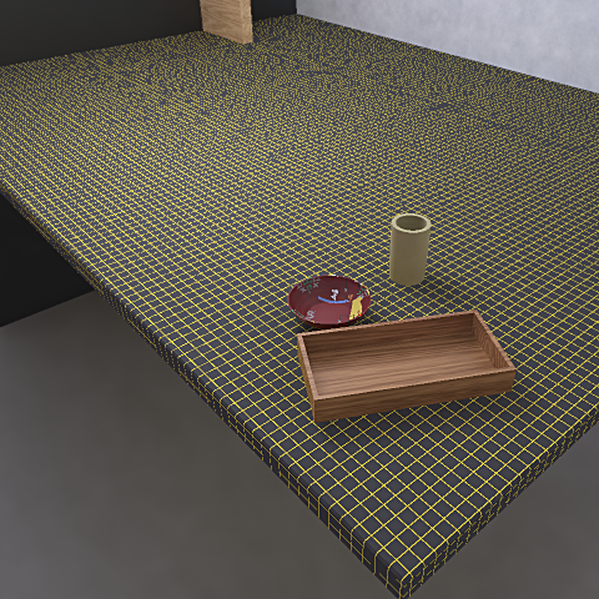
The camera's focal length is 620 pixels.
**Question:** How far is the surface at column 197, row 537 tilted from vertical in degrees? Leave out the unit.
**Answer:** 90

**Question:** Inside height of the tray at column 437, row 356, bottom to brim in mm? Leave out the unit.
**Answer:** 24

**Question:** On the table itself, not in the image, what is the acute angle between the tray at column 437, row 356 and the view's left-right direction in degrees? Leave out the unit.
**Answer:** 10

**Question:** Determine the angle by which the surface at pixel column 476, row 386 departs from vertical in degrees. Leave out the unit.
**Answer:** 0

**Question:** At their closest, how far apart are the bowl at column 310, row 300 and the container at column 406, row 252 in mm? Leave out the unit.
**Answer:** 59

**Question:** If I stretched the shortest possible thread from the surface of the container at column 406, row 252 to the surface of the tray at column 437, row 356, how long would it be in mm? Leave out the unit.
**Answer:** 96

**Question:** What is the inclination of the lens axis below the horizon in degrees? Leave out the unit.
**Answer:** 36

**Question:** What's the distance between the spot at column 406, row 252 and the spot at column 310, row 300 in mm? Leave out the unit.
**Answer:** 123

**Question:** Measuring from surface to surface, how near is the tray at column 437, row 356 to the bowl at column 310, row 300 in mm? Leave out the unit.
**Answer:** 9

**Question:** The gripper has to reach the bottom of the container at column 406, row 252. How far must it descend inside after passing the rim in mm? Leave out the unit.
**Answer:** 69

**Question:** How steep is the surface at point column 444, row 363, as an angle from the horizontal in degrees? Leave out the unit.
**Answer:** 0

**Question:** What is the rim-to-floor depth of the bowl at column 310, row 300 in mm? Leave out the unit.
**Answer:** 23

